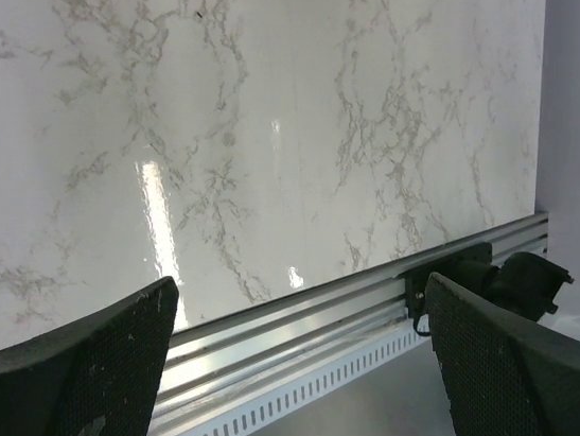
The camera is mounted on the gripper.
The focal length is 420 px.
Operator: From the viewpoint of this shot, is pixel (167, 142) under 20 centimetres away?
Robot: no
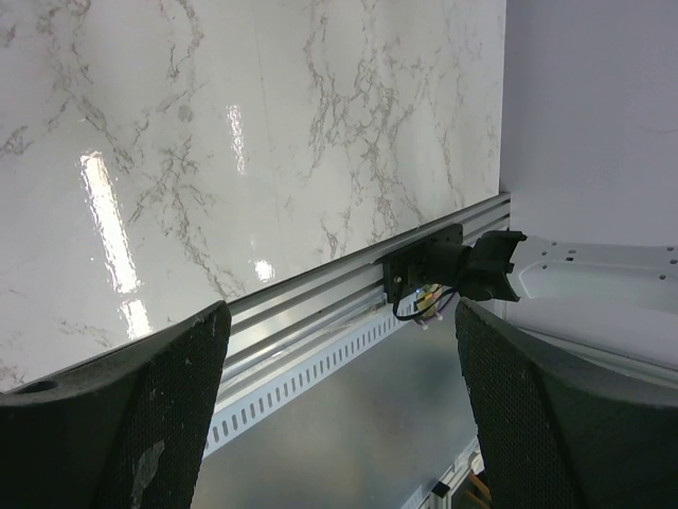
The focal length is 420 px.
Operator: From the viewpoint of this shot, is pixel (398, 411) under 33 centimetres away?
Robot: no
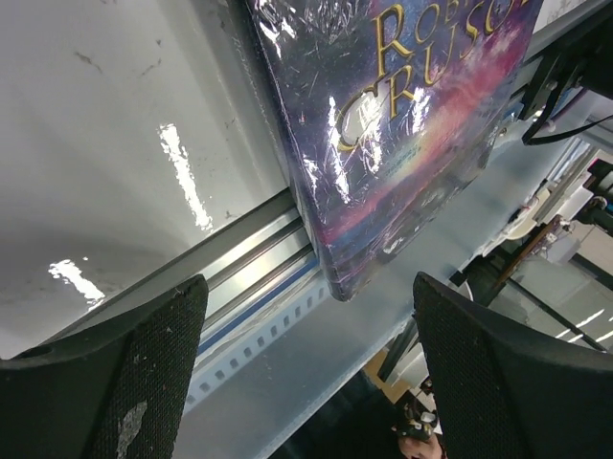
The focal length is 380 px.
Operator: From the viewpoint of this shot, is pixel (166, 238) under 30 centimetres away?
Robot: yes
